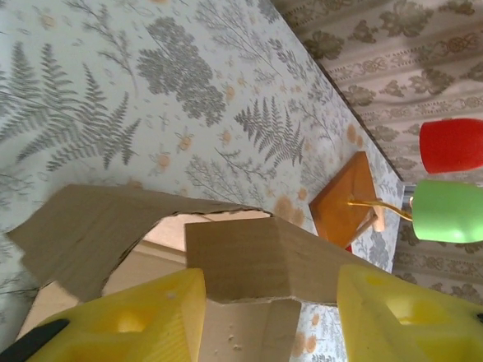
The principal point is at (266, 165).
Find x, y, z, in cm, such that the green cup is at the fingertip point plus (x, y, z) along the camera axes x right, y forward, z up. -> (22.8, 29.7, -2.3)
